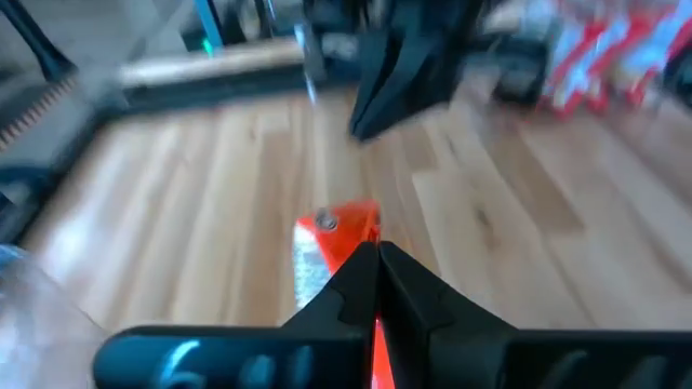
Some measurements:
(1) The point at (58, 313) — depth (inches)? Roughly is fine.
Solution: About 12 in from the camera.
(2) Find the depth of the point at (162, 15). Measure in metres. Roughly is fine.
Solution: I'd say 3.61 m.
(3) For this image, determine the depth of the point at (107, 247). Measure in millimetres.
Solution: Somewhere near 346 mm.
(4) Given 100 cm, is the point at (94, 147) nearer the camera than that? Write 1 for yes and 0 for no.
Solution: 1
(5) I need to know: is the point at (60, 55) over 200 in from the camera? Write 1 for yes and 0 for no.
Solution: 0
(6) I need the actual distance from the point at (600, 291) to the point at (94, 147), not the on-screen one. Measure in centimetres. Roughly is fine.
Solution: The distance is about 59 cm.
